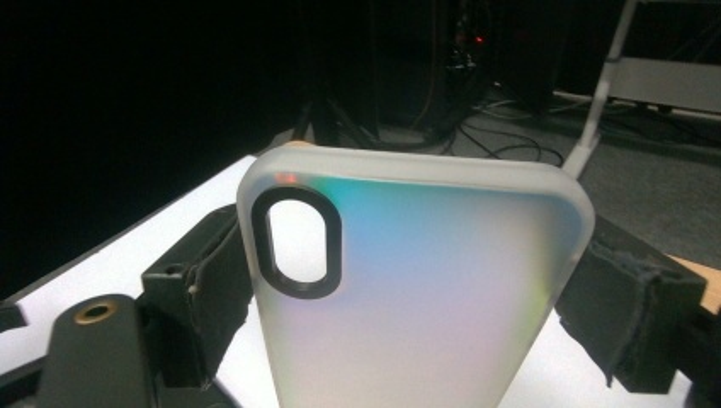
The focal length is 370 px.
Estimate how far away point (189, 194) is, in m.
0.533
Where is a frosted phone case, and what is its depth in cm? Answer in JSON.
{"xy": [459, 233], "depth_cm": 7.0}
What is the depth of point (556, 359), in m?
0.299
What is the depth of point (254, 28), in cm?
131.2
